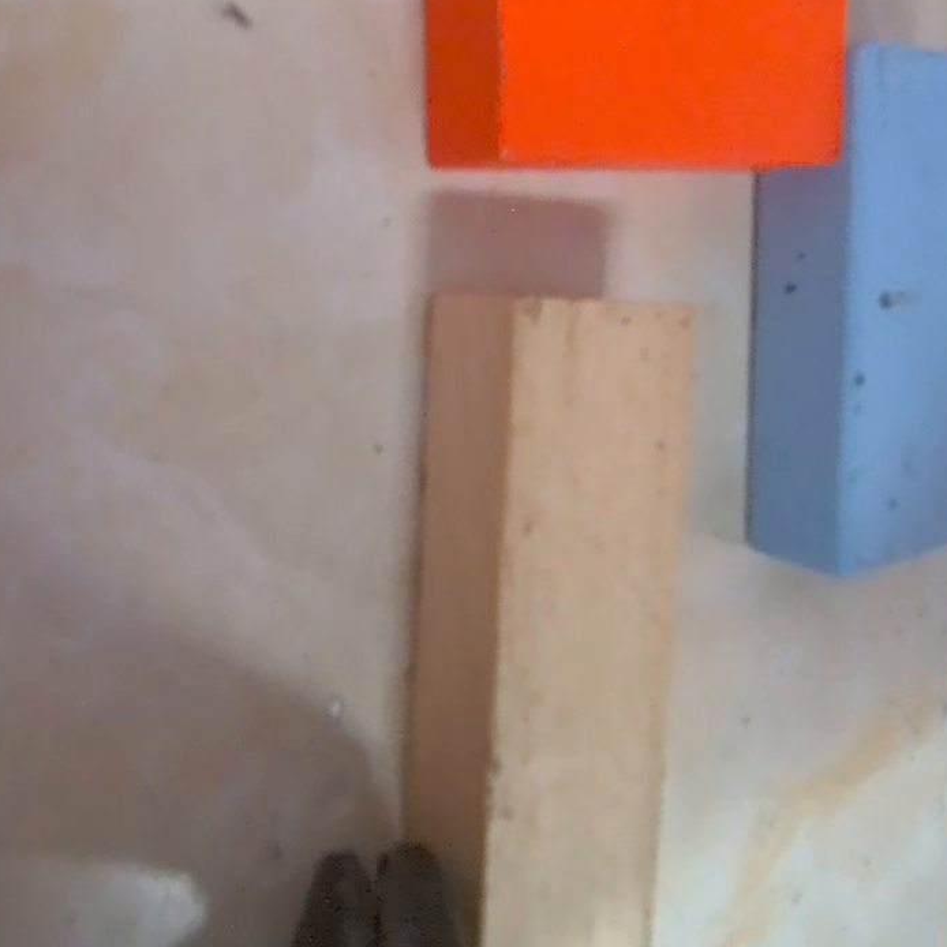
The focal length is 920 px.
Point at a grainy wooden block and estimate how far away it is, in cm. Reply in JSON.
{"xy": [560, 381], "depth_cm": 8.6}
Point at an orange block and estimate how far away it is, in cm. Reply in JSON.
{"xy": [632, 11], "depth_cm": 8.8}
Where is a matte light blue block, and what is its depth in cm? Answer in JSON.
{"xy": [878, 228], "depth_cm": 10.7}
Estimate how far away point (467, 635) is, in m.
0.089
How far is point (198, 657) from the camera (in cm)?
8.6
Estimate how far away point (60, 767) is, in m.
0.081
